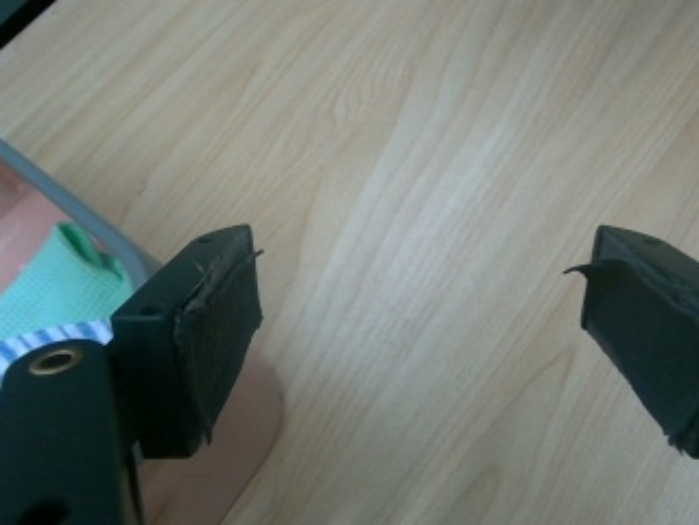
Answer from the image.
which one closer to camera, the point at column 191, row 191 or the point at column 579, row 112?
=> The point at column 579, row 112.
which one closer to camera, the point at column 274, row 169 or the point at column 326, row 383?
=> The point at column 326, row 383.
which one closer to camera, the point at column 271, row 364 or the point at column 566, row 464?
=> The point at column 566, row 464.
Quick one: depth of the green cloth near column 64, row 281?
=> About 217mm.
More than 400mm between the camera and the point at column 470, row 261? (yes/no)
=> No.
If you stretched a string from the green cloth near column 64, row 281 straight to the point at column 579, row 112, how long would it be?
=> About 240mm.
